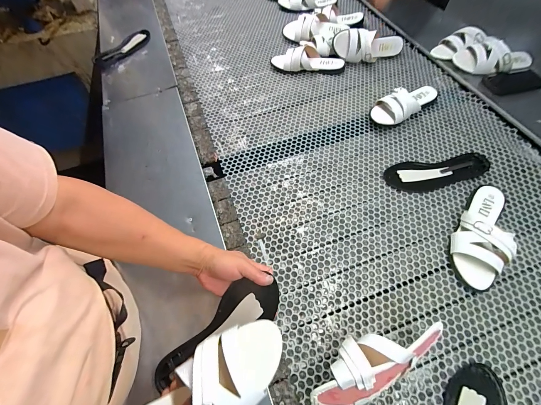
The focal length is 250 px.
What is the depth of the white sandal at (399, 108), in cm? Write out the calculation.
Edges: (374, 122), (429, 86)
True size ≈ 19.4 cm
Apparent size = √((429 - 374)² + (122 - 86)²) = 66 px
Distance from the camera = focal length × true size / apparent size = 250 × 19.4 / 66 = 73.5 cm
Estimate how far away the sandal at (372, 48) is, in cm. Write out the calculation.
Edges: (332, 45), (403, 45)
True size ≈ 23.9 cm
Apparent size = 403 - 332 = 71 px
Distance from the camera = focal length × true size / apparent size = 250 × 23.9 / 71 = 84.2 cm
